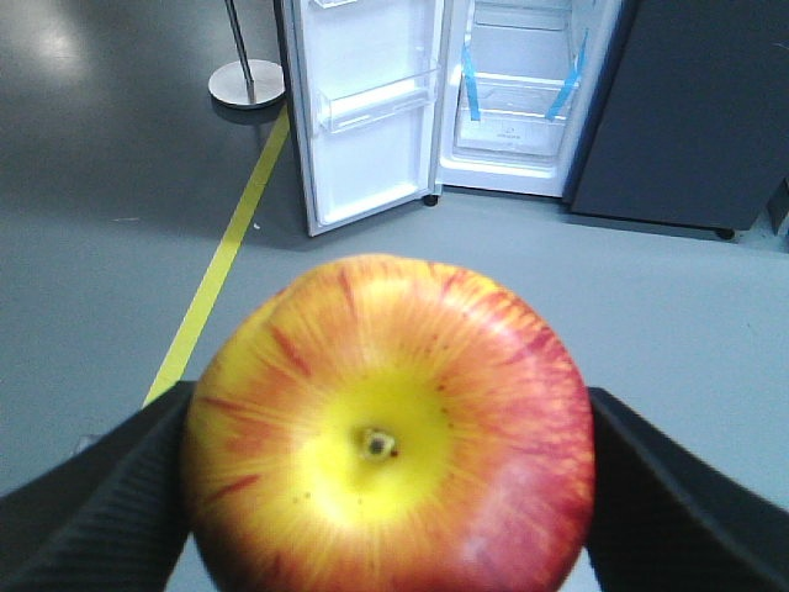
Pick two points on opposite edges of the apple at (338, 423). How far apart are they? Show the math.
Physical size ≈ 6.7 cm
Endpoints: (186, 423), (591, 423)
Apparent size = 591 − 186 = 405 px
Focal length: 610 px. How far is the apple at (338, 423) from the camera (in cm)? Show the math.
Distance = focal length × physical size / apparent size = 610 × 6.7 / 405 = 10.1 cm
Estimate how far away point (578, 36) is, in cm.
159.3
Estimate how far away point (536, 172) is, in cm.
171.7
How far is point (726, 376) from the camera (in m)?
1.394
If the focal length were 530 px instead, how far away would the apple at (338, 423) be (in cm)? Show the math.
Distance = focal length × physical size / apparent size = 530 × 6.7 / 405 = 8.8 cm
